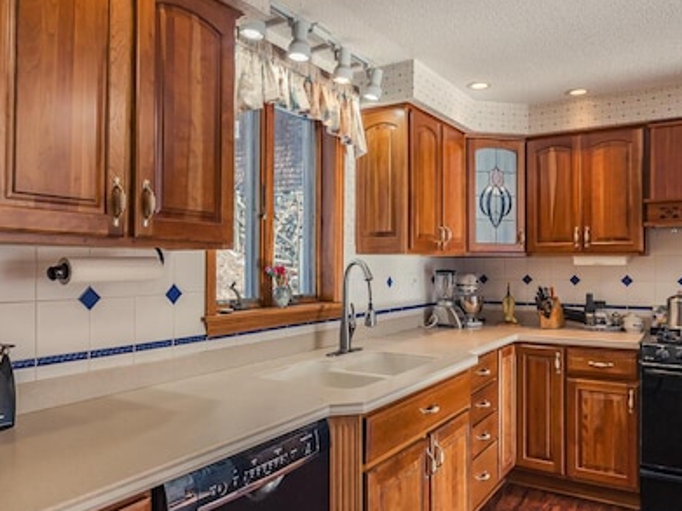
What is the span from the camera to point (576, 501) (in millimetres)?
3095

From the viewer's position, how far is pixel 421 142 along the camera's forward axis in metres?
3.00

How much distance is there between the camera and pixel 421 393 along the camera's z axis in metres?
2.07

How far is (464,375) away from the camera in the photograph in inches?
95.8

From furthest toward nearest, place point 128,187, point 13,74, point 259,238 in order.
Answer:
point 259,238
point 128,187
point 13,74

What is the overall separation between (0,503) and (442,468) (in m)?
1.58

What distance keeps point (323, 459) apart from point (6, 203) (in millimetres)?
1040

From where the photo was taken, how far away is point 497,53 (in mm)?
2708

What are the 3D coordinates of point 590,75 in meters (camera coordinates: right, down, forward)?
(1.33, -0.96, 3.00)

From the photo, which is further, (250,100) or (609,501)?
(609,501)

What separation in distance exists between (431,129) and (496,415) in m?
1.55

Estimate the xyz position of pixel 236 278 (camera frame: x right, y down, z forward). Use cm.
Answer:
(-44, 10, 245)

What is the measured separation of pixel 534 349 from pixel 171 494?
2.44m

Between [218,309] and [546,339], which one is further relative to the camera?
[546,339]

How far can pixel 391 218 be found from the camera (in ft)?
9.54

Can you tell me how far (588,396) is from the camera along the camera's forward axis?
9.93 ft

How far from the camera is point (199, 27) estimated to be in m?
1.68

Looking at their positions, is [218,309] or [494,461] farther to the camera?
[494,461]

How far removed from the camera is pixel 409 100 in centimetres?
286

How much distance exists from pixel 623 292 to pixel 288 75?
8.16 ft

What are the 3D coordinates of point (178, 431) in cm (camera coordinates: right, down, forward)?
(-39, 43, 142)

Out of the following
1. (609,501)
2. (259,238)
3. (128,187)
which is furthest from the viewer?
(609,501)

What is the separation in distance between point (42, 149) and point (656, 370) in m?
2.84
